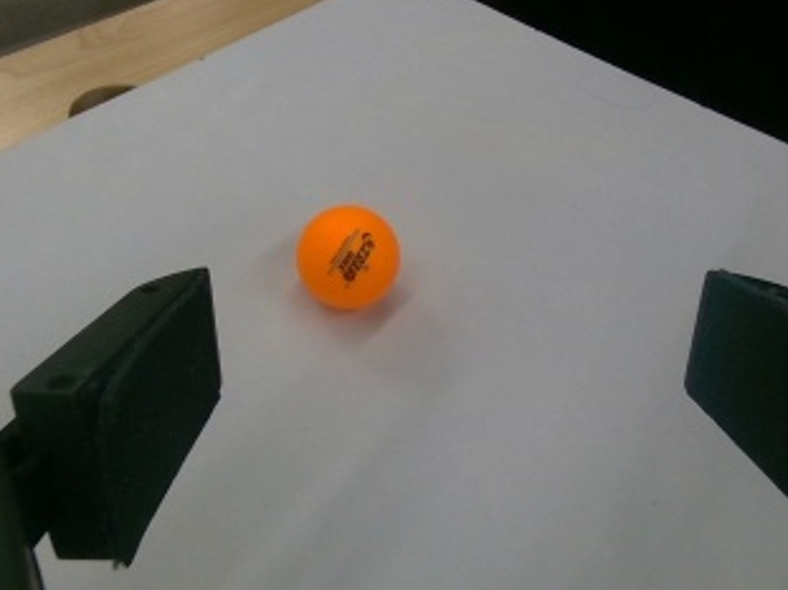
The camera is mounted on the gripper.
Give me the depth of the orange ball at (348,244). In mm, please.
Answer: 198
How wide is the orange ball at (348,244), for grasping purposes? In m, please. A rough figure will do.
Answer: 0.04
